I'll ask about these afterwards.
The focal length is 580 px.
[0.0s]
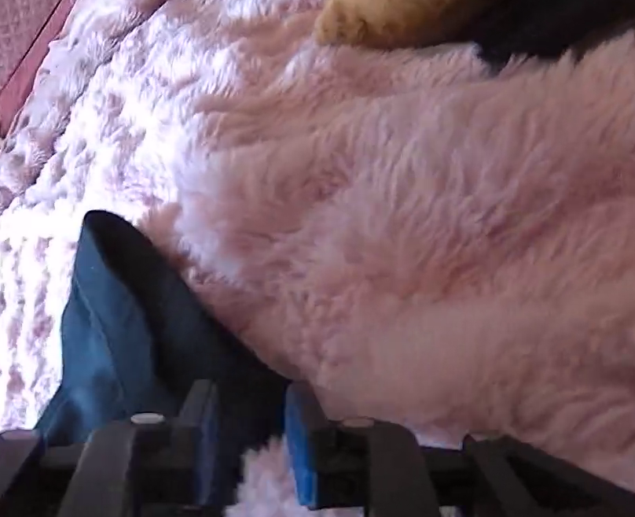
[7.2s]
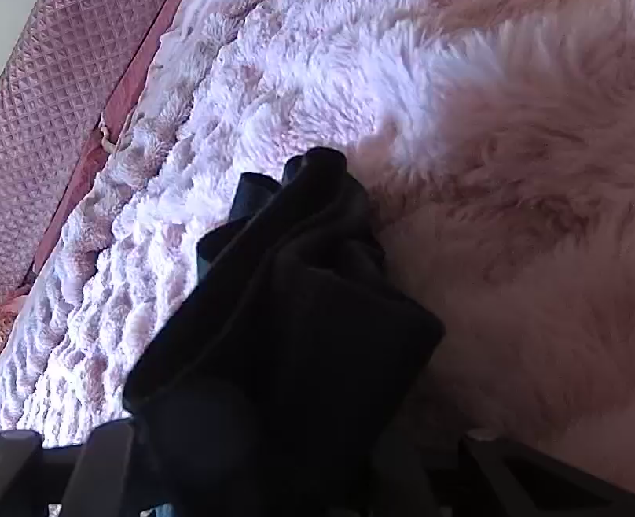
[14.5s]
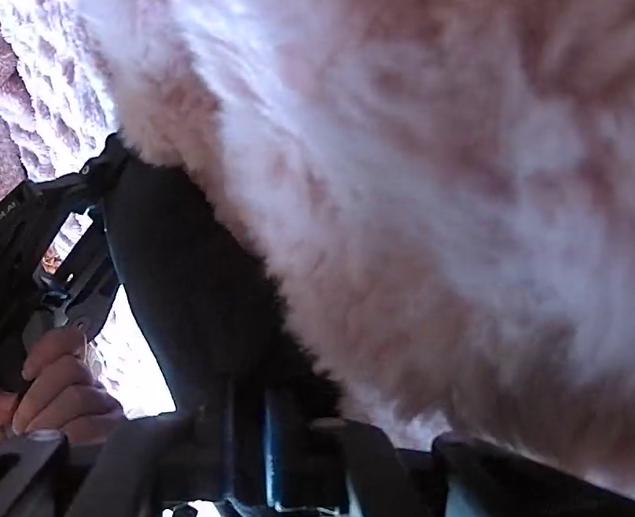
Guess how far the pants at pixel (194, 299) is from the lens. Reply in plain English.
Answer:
It's 15.5 cm away.
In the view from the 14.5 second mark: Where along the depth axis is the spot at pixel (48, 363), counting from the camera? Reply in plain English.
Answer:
I'd estimate 29.6 cm.
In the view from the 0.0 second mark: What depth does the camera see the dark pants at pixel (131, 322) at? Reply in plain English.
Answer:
Around 27.2 cm.
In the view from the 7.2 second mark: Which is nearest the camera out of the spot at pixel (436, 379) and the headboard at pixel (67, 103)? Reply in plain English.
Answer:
The spot at pixel (436, 379) is nearer the lens.
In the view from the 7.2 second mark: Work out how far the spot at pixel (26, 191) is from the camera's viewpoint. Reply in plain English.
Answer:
207.4 cm.
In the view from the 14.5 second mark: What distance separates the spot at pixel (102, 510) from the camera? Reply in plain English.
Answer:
Maybe 6.5 cm.
